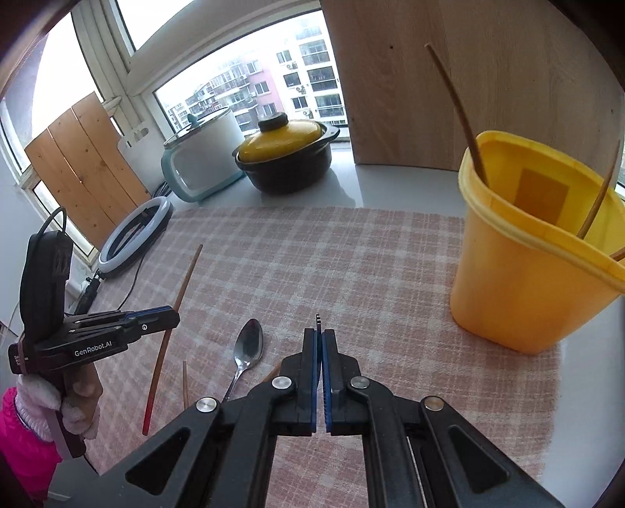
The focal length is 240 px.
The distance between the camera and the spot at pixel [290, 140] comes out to 31.8 cm.
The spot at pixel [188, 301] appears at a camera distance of 29.3 cm.
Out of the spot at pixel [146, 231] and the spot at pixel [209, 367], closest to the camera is the spot at pixel [209, 367].
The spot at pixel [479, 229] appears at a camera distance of 10.6 cm.
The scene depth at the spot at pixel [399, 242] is 26.1 cm.
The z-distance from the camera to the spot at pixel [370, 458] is 4.9 cm.
